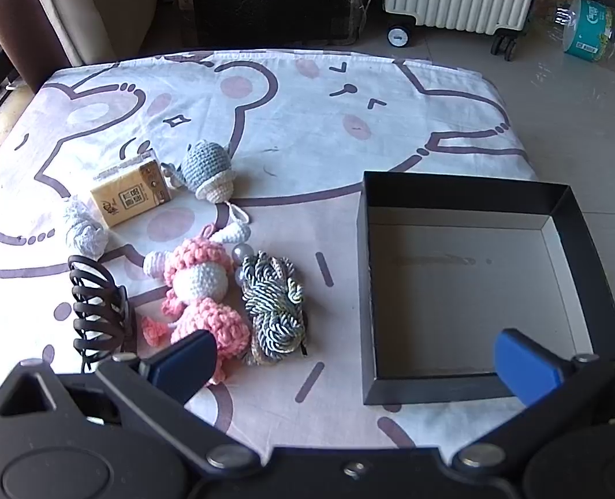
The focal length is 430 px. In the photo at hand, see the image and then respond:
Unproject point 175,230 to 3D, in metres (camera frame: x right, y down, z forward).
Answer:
(-0.130, -0.017, 0.408)

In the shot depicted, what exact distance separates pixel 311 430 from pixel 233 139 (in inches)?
12.87

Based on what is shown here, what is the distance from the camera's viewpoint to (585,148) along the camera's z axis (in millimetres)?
729

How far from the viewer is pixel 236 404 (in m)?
0.312

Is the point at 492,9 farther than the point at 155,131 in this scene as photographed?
Yes

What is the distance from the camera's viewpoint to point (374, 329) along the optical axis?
272mm

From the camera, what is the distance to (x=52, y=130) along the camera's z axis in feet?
1.697

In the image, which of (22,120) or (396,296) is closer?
(396,296)

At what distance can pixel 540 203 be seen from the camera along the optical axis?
36.8 centimetres

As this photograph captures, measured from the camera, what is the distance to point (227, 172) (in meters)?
0.406

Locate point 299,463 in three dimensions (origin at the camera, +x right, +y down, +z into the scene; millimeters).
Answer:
(-2, 31, 57)

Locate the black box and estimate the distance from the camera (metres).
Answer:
[472, 189], 0.359 metres

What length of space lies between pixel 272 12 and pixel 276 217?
2.056ft

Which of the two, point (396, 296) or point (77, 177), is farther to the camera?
point (77, 177)

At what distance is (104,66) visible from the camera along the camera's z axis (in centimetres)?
59.4

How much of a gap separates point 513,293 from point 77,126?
1.864ft

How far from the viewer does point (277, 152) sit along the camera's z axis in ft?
1.526

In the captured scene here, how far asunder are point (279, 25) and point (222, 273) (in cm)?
71.6
